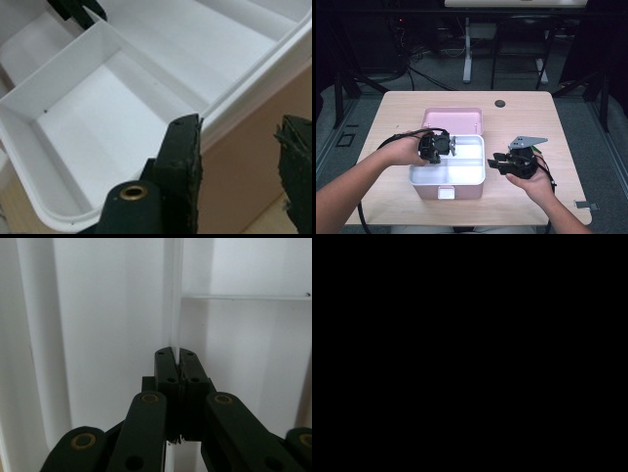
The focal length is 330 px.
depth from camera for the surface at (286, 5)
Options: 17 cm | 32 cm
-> 17 cm
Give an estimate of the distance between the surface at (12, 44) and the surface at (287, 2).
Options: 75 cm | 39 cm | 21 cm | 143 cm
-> 21 cm
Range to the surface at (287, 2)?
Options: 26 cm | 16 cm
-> 16 cm
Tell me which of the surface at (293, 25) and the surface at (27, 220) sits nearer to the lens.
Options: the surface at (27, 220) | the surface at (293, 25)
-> the surface at (293, 25)
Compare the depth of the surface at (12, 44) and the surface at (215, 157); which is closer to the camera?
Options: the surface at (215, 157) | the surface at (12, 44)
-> the surface at (215, 157)
